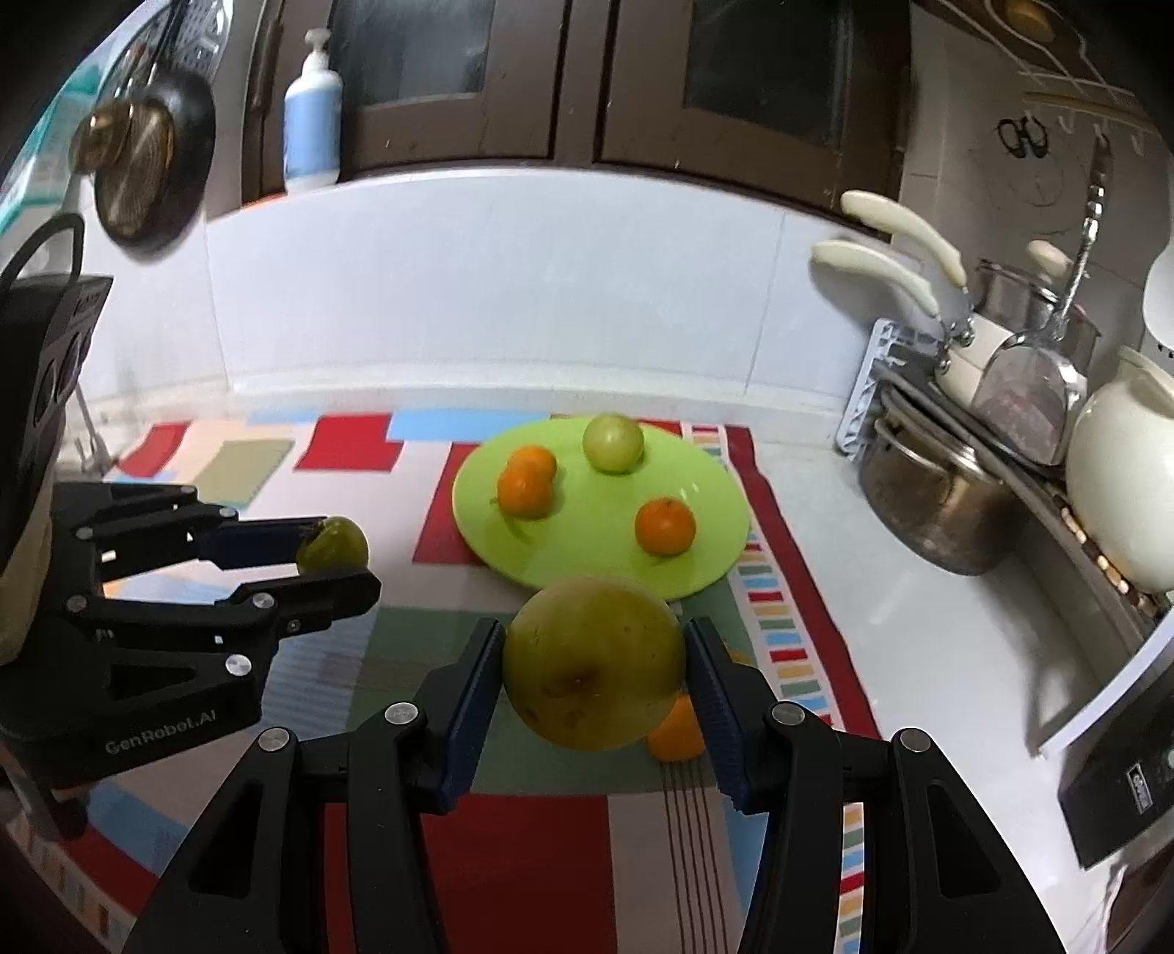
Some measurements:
Operator: Considering only the orange seen at <666, 528> and the larger yellow-green fruit seen at <593, 660>, is the larger yellow-green fruit seen at <593, 660> in the foreground or the background?
a) the background
b) the foreground
Robot: b
Operator: Is `depth(the orange seen at <666, 528>) - depth(the larger yellow-green fruit seen at <593, 660>)` positive or negative?
a) negative
b) positive
Robot: b
